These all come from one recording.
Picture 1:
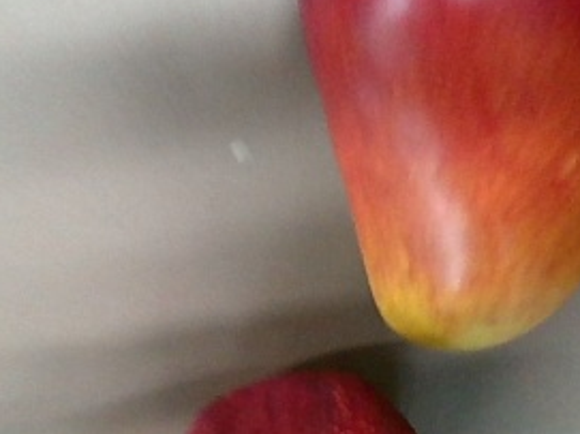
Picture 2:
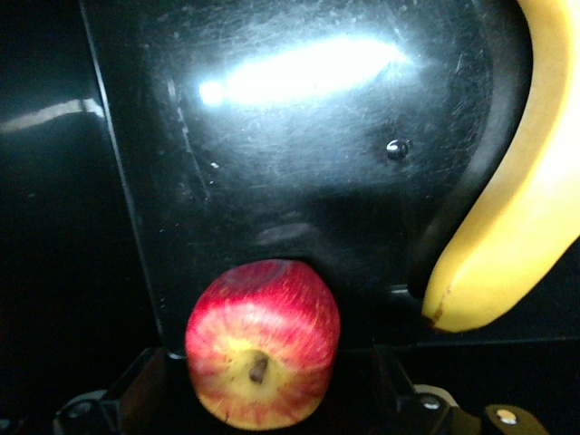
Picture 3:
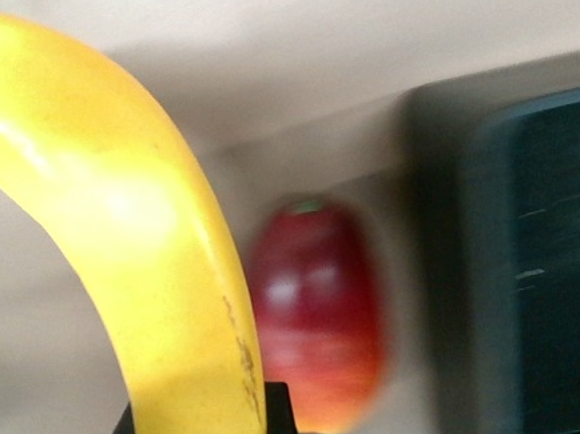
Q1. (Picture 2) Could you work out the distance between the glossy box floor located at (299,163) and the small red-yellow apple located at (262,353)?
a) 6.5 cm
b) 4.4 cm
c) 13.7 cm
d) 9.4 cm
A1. d

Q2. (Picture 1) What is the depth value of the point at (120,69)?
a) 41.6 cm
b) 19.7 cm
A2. b

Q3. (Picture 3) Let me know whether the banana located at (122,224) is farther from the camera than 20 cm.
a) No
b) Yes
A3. a

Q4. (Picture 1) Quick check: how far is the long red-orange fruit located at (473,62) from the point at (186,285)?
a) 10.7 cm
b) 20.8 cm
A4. a

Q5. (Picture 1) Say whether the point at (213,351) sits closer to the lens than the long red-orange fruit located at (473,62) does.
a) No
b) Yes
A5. a

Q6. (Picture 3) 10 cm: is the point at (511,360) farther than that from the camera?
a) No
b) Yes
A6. b

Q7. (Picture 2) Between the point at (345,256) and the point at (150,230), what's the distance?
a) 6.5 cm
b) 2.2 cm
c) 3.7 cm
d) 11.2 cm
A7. d

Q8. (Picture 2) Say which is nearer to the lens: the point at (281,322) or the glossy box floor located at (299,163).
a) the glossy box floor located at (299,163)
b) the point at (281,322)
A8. b

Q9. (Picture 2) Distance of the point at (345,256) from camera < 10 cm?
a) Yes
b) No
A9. b

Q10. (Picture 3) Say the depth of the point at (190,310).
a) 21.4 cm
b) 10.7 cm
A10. b

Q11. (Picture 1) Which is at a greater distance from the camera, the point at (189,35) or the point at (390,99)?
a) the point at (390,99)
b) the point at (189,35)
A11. b

